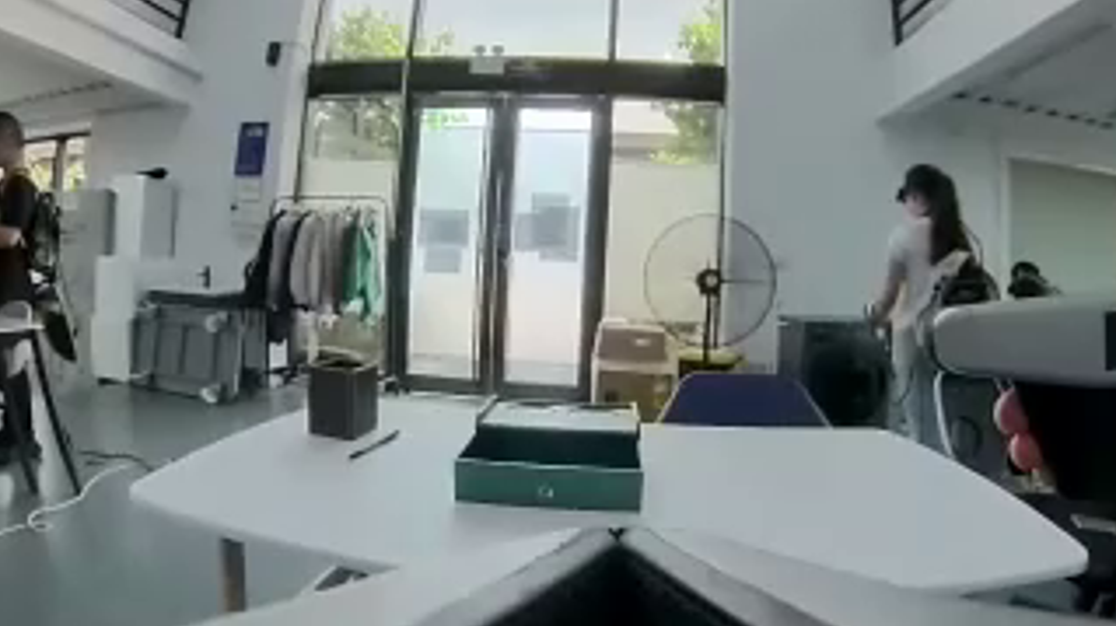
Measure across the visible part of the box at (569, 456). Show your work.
True size ~ 26.3 cm
Endpoints: (463, 456), (638, 456)
Size in pixels = 638 - 463 = 175 px
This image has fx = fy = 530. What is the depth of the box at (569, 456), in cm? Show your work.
Depth = focal length * true size / size in pixels = 530 * 26.3 / 175 = 79.7 cm
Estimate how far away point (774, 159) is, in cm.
394.8
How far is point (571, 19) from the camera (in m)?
4.200
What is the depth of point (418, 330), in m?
4.156
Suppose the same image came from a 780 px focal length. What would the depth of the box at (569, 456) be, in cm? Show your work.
Depth = focal length * true size / size in pixels = 780 * 26.3 / 175 = 117.2 cm
